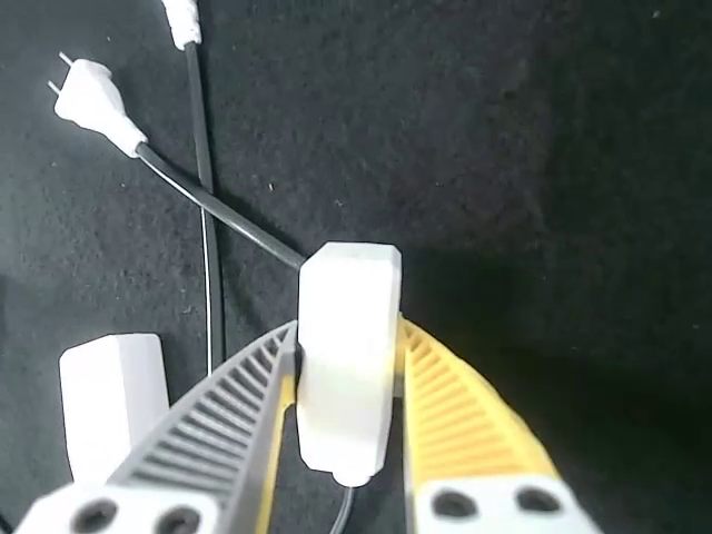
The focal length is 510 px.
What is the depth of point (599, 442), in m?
0.130
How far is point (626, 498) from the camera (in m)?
0.126
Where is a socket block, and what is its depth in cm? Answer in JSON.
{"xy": [348, 356], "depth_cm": 11.5}
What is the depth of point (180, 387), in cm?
18.2
